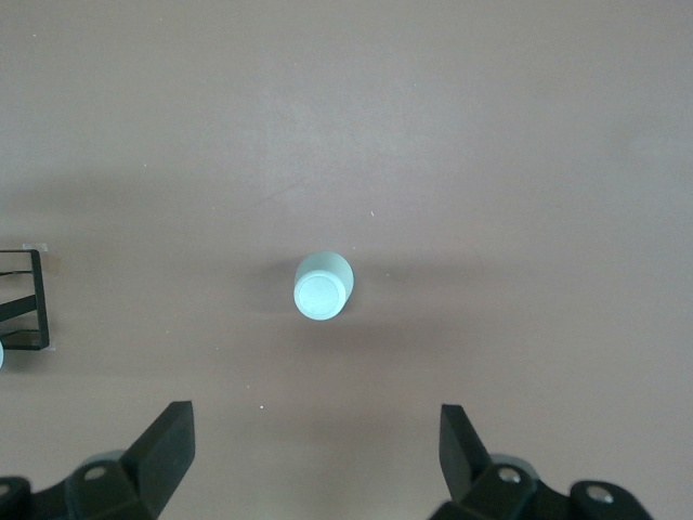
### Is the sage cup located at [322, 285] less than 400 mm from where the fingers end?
Yes

